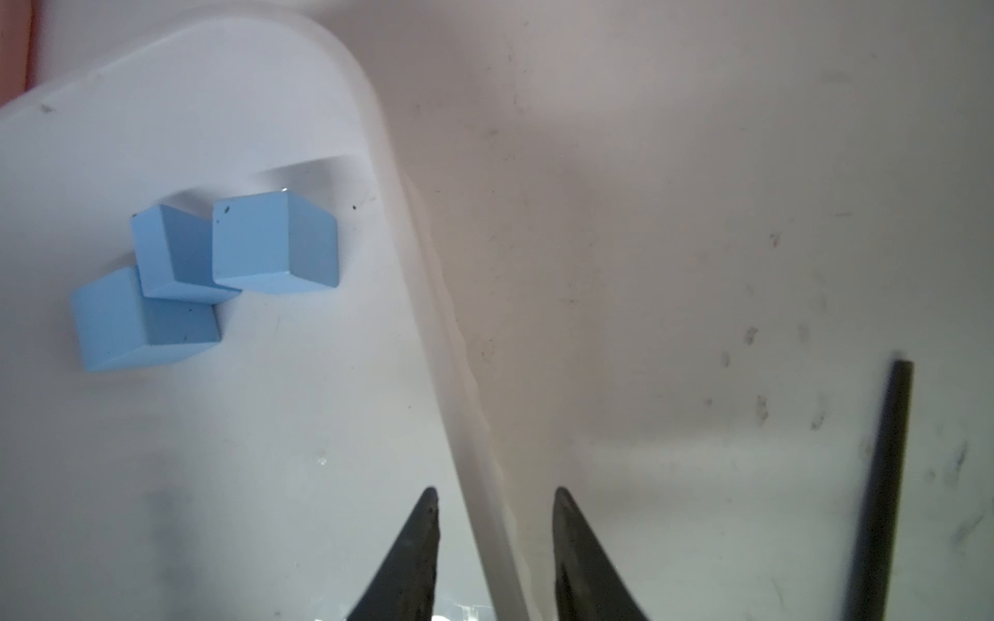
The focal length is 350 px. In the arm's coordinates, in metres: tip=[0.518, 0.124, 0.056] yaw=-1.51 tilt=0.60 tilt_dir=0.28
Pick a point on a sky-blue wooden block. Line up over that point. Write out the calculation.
Sky-blue wooden block: at (171, 234)
Spot straight below the gripper: (511, 460)
Offset right in the picture: about -0.125 m
Offset up in the picture: about 0.079 m
Picture right, in the arm's axes = (cos(yaw), sin(yaw)) = (cos(-1.51), sin(-1.51)) = (0.061, -0.998)
Picture up, in the arm's axes = (-sin(yaw), cos(yaw)) = (0.998, 0.061)
Move = offset right * picture right + offset up * picture up = -0.125 * (0.061, -0.998) + 0.079 * (0.998, 0.061) = (0.071, 0.130) m
Target = tip + move = (0.518, 0.124) + (0.071, 0.130) = (0.589, 0.254) m
Length of the move = sqrt(0.071^2 + 0.130^2) = 0.148 m
Lined up to begin with (within 0.02 m)? 0.148 >= 0.02, so no
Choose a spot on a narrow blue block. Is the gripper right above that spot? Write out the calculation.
Narrow blue block: at (274, 234)
Spot straight below the gripper: (511, 460)
Offset right in the picture: about -0.081 m
Offset up in the picture: about 0.076 m
Picture right, in the arm's axes = (cos(yaw), sin(yaw)) = (cos(-1.51), sin(-1.51)) = (0.061, -0.998)
Picture up, in the arm's axes = (-sin(yaw), cos(yaw)) = (0.998, 0.061)
Move = offset right * picture right + offset up * picture up = -0.081 * (0.061, -0.998) + 0.076 * (0.998, 0.061) = (0.071, 0.085) m
Target = tip + move = (0.518, 0.124) + (0.071, 0.085) = (0.589, 0.209) m
Length of the move = sqrt(0.071^2 + 0.085^2) = 0.111 m
Lined up (within 0.02 m)? 0.111 >= 0.02, so no
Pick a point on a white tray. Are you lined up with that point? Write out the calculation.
White tray: at (212, 486)
Spot straight below the gripper: (511, 460)
Offset right in the picture: about -0.129 m
Offset up in the picture: about -0.016 m
Picture right, in the arm's axes = (cos(yaw), sin(yaw)) = (cos(-1.51), sin(-1.51)) = (0.061, -0.998)
Picture up, in the arm's axes = (-sin(yaw), cos(yaw)) = (0.998, 0.061)
Move = offset right * picture right + offset up * picture up = -0.129 * (0.061, -0.998) + (-0.016) * (0.998, 0.061) = (-0.024, 0.128) m
Target = tip + move = (0.518, 0.124) + (-0.024, 0.128) = (0.494, 0.252) m
Length of the move = sqrt((-0.024)^2 + 0.128^2) = 0.130 m
Lined up (within 0.02 m)? 0.130 >= 0.02, so no
